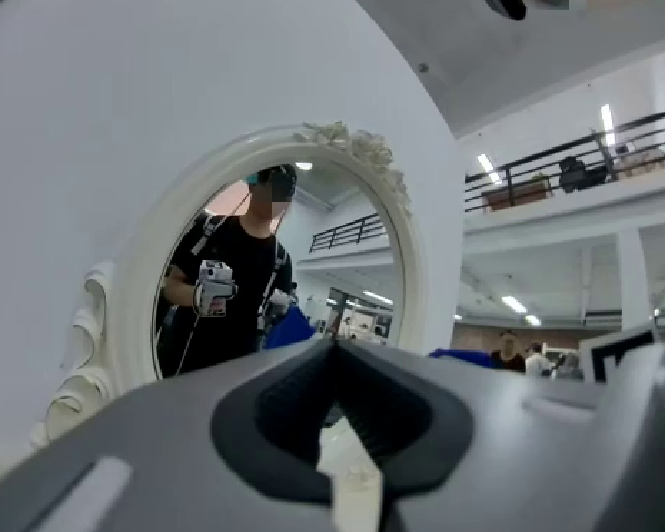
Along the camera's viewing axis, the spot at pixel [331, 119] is 0.381 m out.
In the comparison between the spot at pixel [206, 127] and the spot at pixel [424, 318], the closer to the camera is the spot at pixel [206, 127].
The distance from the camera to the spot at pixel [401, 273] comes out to 0.489 m.
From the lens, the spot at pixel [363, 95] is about 0.452 m away.
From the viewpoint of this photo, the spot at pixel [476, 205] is 2.789 m away.
